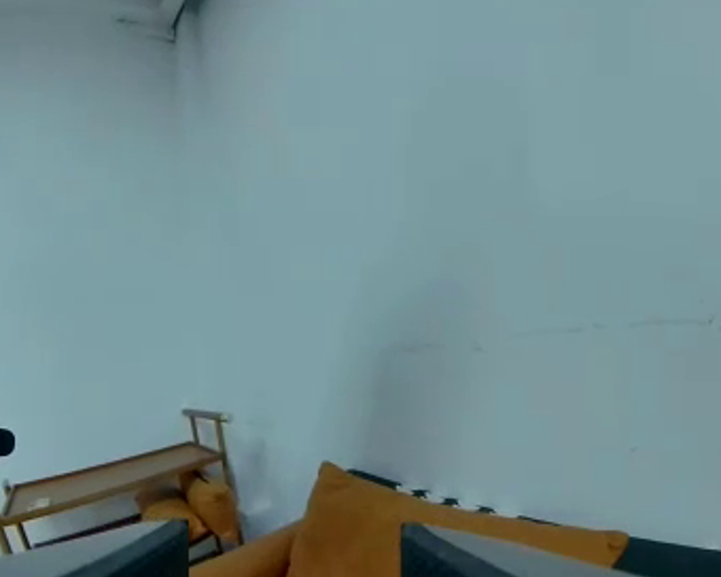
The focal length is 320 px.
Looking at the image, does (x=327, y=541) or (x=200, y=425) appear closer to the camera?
(x=327, y=541)

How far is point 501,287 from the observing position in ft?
1.490

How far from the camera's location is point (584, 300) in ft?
1.251

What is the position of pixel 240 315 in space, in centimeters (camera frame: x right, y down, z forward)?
(-34.7, 6.8, 89.0)

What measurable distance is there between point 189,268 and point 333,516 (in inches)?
38.20

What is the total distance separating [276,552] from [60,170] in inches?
52.42

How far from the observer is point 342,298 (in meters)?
0.657

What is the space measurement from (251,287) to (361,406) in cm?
46.3

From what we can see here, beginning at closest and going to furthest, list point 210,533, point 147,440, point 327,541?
point 327,541 → point 210,533 → point 147,440

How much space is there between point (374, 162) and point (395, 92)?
0.134 m

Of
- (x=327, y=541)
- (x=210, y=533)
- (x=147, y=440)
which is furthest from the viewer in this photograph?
(x=147, y=440)

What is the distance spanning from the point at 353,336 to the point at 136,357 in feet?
2.481

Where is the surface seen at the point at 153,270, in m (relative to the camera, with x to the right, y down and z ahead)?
(-0.704, -0.095, 0.981)

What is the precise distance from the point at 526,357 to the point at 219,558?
0.638 m

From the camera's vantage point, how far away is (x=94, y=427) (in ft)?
2.313

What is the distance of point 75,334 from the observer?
2.451 ft

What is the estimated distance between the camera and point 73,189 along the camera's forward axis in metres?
0.840

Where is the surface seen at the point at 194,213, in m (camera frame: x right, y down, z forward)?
(-0.577, -0.293, 1.065)

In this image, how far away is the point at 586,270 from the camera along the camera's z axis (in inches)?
15.04

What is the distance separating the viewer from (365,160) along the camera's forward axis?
24.59 inches

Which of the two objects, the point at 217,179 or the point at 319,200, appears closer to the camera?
the point at 319,200

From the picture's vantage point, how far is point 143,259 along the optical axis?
96.1 centimetres

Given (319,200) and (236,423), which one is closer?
(319,200)
